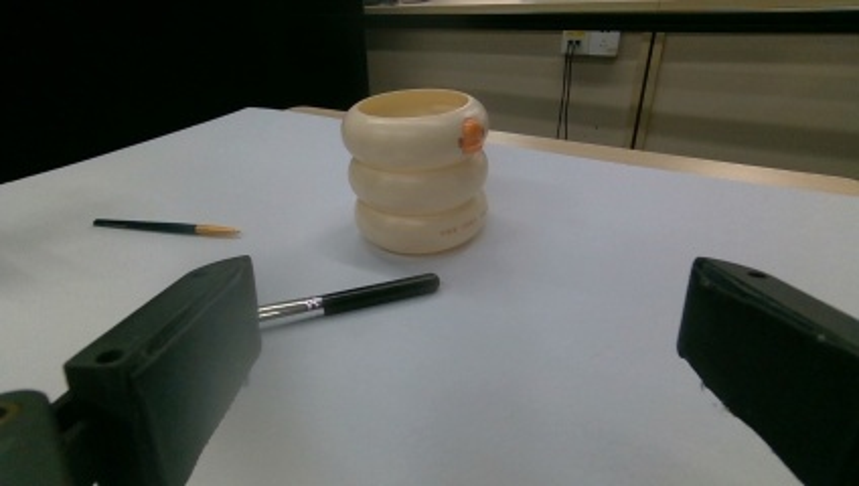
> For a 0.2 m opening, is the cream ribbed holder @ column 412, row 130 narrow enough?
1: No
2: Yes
2: Yes
